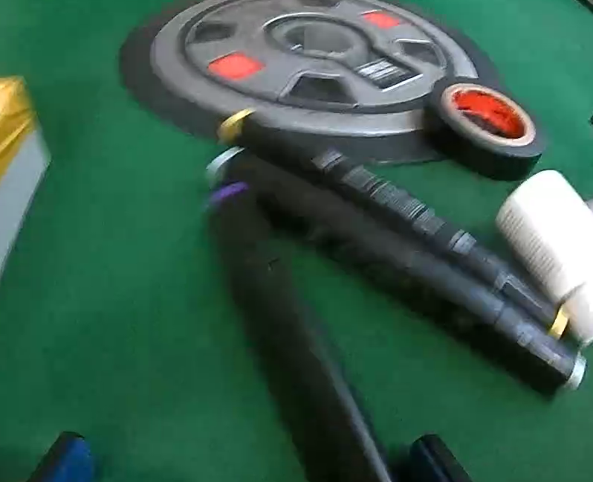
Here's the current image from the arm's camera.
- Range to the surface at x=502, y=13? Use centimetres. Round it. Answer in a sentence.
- The surface at x=502, y=13 is at a depth of 36 cm.
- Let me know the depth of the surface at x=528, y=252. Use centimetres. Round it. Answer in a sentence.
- From the viewpoint of this photo, the surface at x=528, y=252 is 15 cm away.
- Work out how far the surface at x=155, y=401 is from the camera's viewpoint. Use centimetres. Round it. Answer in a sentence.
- The camera sees the surface at x=155, y=401 at a depth of 12 cm.
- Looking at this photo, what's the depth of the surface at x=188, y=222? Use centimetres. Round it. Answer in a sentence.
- In camera coordinates, the surface at x=188, y=222 has a depth of 16 cm.
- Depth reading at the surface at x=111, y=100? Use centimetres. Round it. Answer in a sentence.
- In camera coordinates, the surface at x=111, y=100 has a depth of 21 cm.
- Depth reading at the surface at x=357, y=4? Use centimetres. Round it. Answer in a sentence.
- From where the picture was taken, the surface at x=357, y=4 is about 31 cm away.
